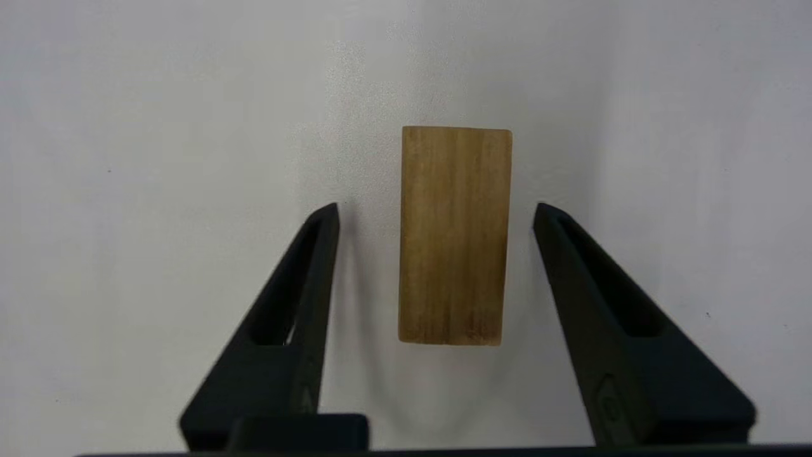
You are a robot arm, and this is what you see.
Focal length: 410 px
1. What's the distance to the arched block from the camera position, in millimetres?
106
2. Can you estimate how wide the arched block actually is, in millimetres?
28
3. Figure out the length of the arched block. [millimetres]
56
